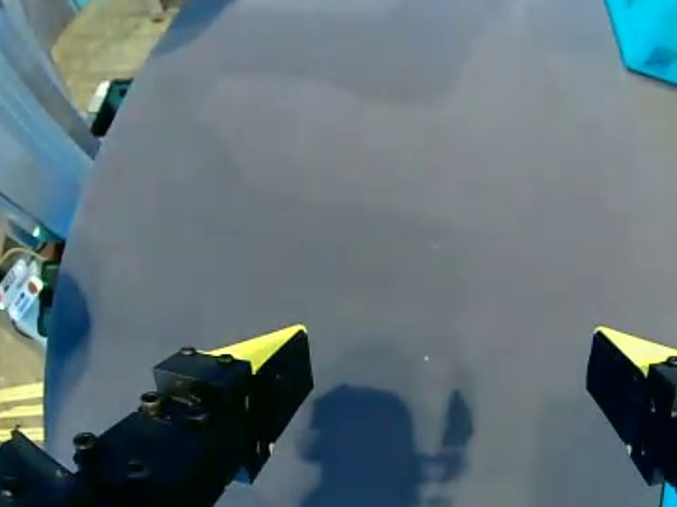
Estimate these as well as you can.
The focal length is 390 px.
point <409, 468> z distance from camera (centimetres) = 28.6
point <646, 217> depth (centimetres) = 31.6
camera proximity point <383, 8> vs point <562, 260> = point <562, 260>
Distance (point <638, 127>, point <562, 260>) (centimetres) = 21.4
point <144, 261> / point <383, 8> distance (centimetres) = 40.7
point <144, 261> depth value (centimetres) = 36.1
depth reading for point <295, 433> (centimetres) = 30.5
